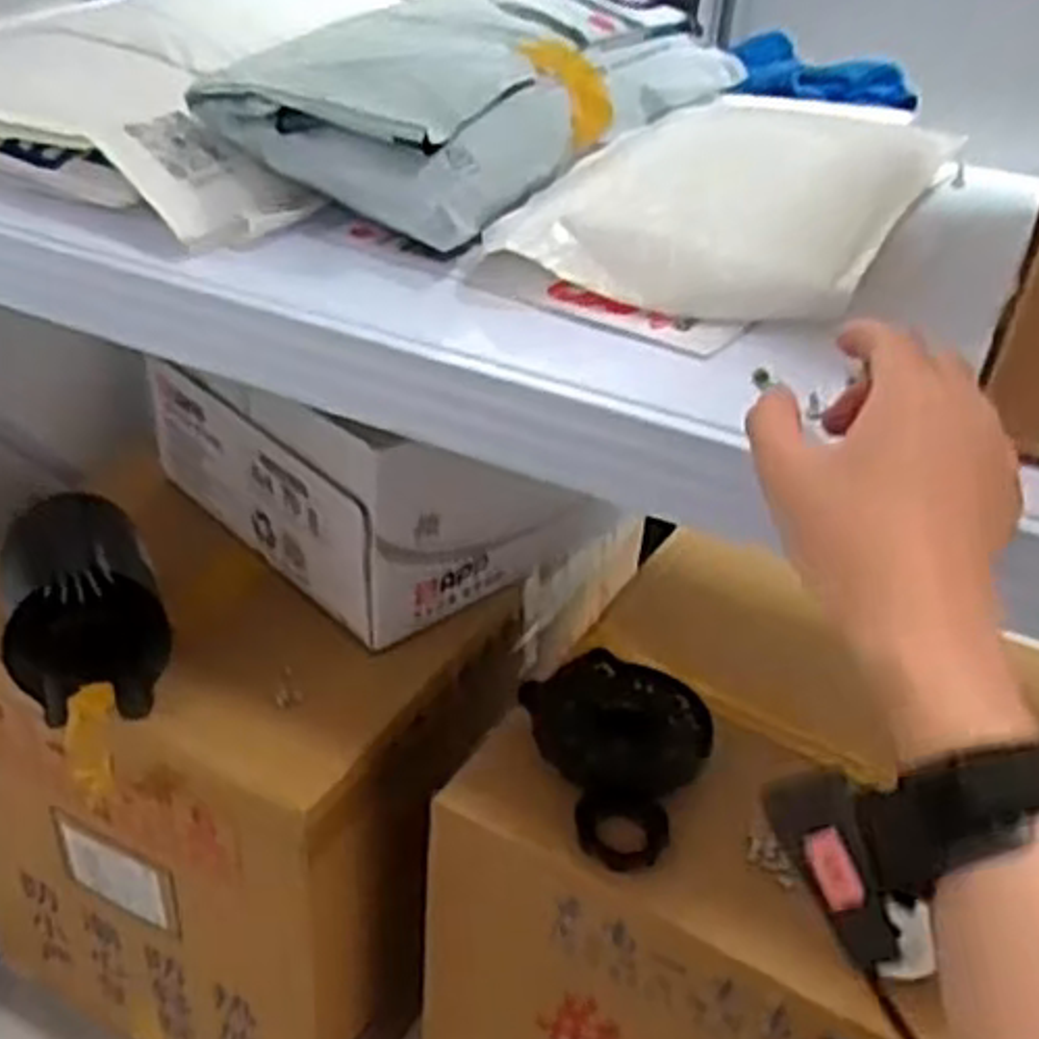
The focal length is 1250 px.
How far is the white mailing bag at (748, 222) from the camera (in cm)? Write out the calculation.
Edge pixels: (484, 252), (956, 142)
Actual span ≈ 27.2 cm
Span in pixels = √((956 - 484)² + (252 - 142)²) = 485 px
Distance = focal length × actual span / span in pixels = 1250 × 27.2 / 485 = 70.1 cm
